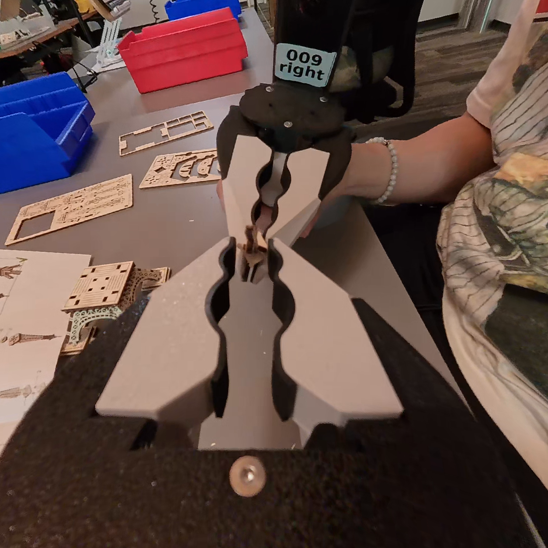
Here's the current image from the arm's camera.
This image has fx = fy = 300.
[INFO] depth reading for point (511,40) (mm): 291
[INFO] depth at point (544,340) (mm): 215
[INFO] camera range to point (389,80) (mm): 1178
[INFO] farther of point (257,256) and point (145,249): point (145,249)
[INFO] point (469,41) or point (34,314) nearer camera: point (34,314)
[INFO] 3D dist point (257,256) to point (389,80) (mm): 1332
